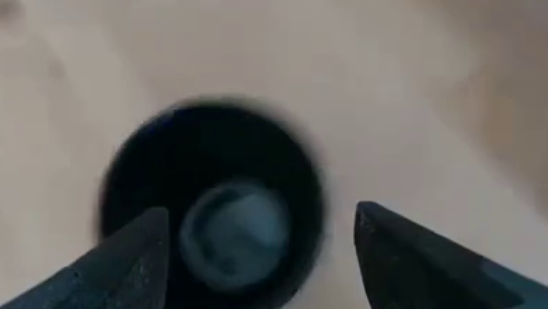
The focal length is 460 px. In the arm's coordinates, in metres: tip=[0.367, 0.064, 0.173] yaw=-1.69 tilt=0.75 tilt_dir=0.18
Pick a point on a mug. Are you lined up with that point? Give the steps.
Mug: pixel (215, 212)
Going straight down, the gripper lands at: (314, 280)
Gap right in the picture ≈ -0.059 m
Gap up in the picture ≈ 0.042 m
Picture right, in the arm's axes = (cos(yaw), sin(yaw)) = (cos(-1.69), sin(-1.69)) = (-0.119, -0.993)
Picture up, in the arm's axes = (-sin(yaw), cos(yaw)) = (0.993, -0.119)
Move = gap right * picture right + gap up * picture up = -0.059 * (-0.119, -0.993) + 0.042 * (0.993, -0.119) = (0.049, 0.054) m
Goal = tip + move = (0.367, 0.064) + (0.049, 0.054) = (0.416, 0.118) m
Distance to move = sqrt(0.049^2 + 0.054^2) = 0.073 m
Lined up (within 0.02 m)? 0.073 >= 0.02, so no
